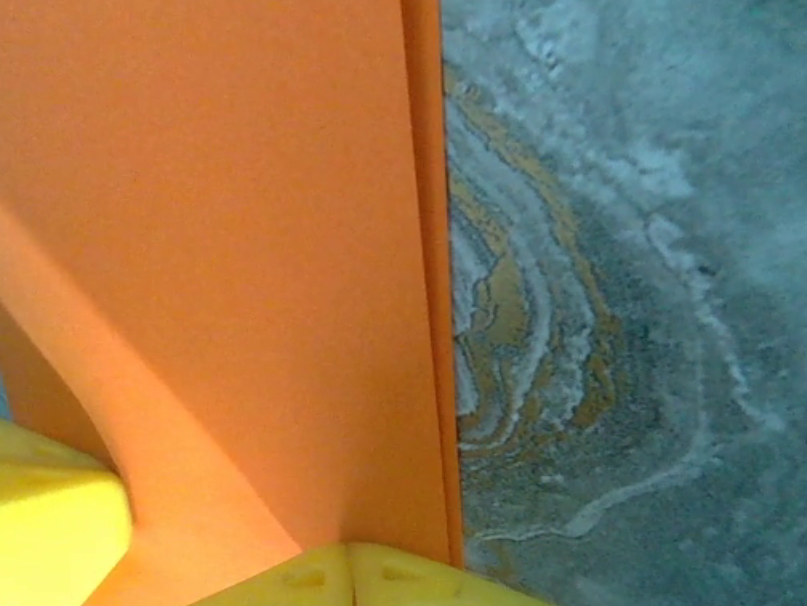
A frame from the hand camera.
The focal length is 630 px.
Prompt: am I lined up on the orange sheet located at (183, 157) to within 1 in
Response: No

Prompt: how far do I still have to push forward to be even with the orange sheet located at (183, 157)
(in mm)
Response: 14 mm

